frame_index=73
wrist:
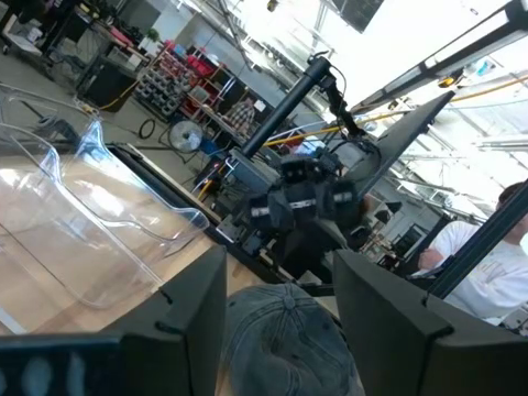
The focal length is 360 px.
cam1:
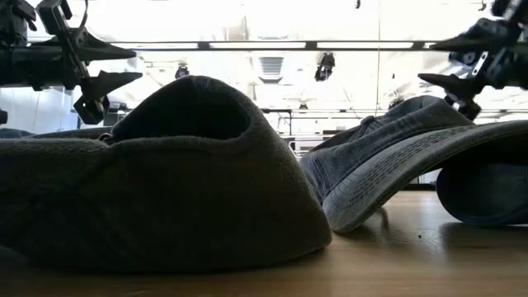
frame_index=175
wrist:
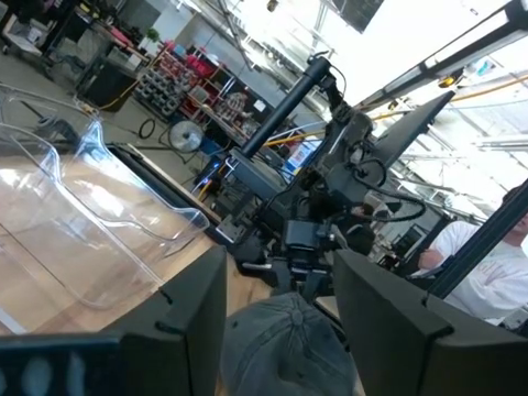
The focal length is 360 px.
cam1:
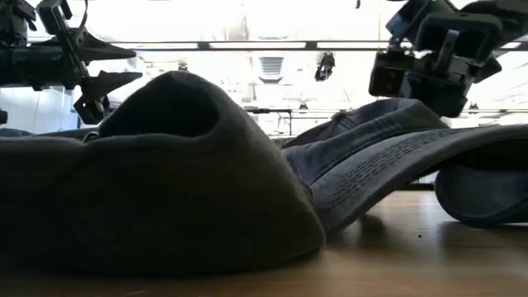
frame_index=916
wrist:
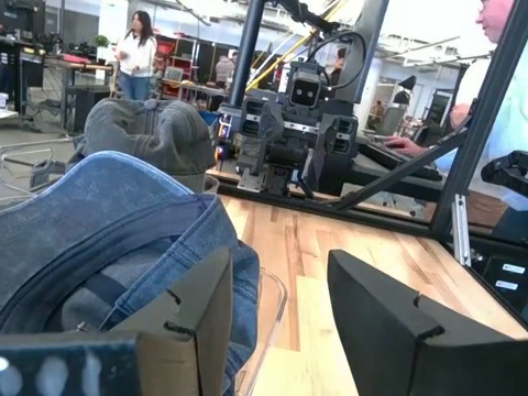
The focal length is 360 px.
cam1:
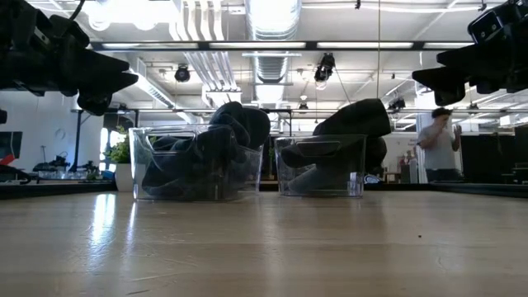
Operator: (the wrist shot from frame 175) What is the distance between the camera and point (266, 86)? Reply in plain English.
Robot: Looking through the camera, point (266, 86) is about 4.61 m away.
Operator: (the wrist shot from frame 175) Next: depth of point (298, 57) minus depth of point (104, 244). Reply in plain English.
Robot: From the viewpoint, point (298, 57) is farther than point (104, 244) by approximately 4.07 m.
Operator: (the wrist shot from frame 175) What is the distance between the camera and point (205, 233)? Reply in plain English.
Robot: Seen from the camera, point (205, 233) lies at a depth of 0.77 m.
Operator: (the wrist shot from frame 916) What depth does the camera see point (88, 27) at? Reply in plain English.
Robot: Point (88, 27) sits 4.10 m from the camera.
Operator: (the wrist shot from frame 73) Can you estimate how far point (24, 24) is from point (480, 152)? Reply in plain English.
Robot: The segment joining point (480, 152) and point (24, 24) has a length of 4.95 m.
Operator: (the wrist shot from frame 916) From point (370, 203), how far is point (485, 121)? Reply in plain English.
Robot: Between point (370, 203) and point (485, 121), the distance is 0.31 m.
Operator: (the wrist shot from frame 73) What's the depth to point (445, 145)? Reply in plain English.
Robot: From the lens, point (445, 145) is about 4.18 m away.
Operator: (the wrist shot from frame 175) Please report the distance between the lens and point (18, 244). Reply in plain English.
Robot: Point (18, 244) sits 0.35 m from the camera.
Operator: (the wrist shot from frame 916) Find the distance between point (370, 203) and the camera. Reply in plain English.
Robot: Point (370, 203) has a depth from the camera of 0.90 m.
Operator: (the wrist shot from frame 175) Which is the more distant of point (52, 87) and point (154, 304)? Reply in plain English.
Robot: Between point (52, 87) and point (154, 304), the greater distance from the camera belongs to point (52, 87).
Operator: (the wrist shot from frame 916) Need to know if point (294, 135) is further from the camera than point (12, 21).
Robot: no
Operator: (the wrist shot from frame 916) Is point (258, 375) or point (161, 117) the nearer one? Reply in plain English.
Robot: Of point (258, 375) and point (161, 117), nearest the camera position is point (258, 375).
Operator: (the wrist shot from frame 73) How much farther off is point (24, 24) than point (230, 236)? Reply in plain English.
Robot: The distance from the camera to point (24, 24) exceeds that to point (230, 236) by 2.64 m.
